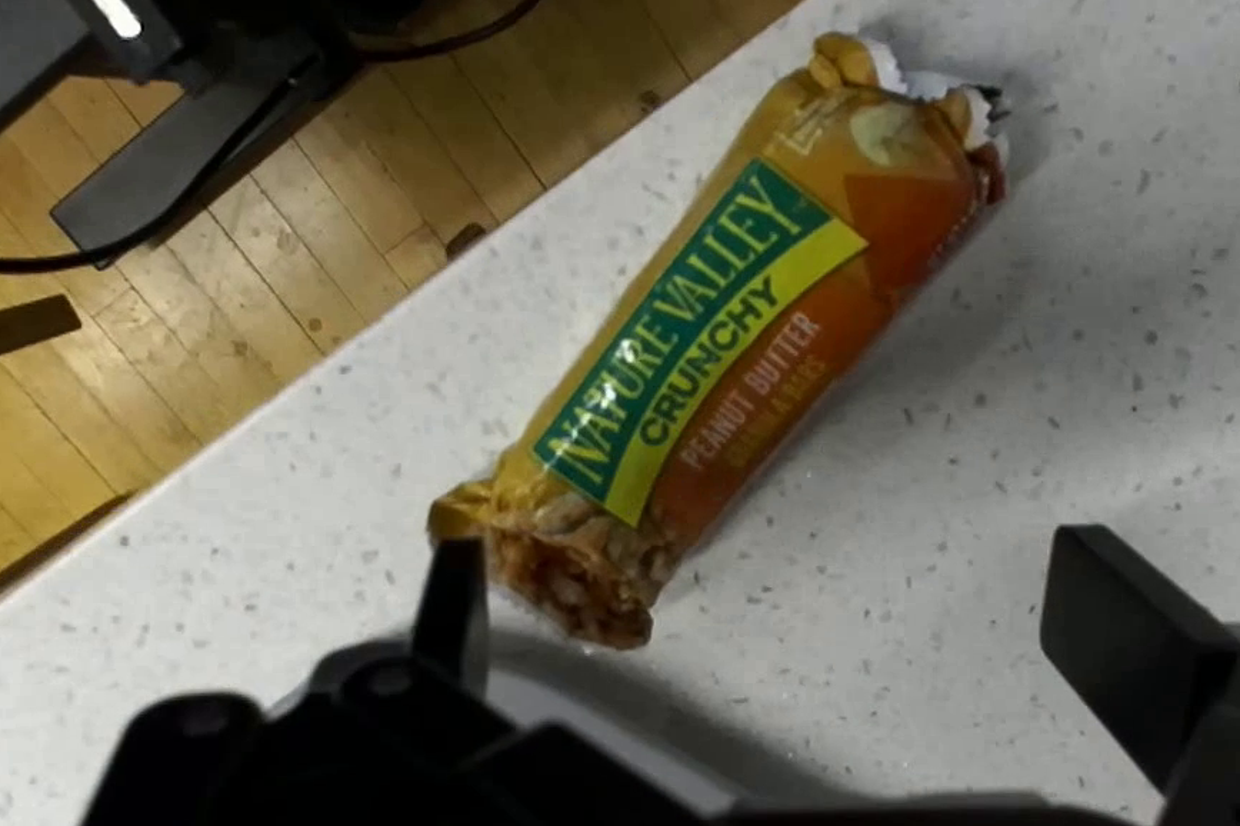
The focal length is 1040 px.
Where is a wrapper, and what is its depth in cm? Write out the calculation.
Position in the image: (856, 177)
Opposite edges: (522, 594), (937, 76)
Span in the image = √((937 - 522)² + (594 - 76)²) = 664 px
Real span ≈ 12.0 cm
Depth = focal length × real span / span in the image = 1040 × 12.0 / 664 = 18.8 cm
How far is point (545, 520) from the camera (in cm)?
19.7
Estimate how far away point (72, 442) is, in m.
1.157
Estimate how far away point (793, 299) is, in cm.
18.3
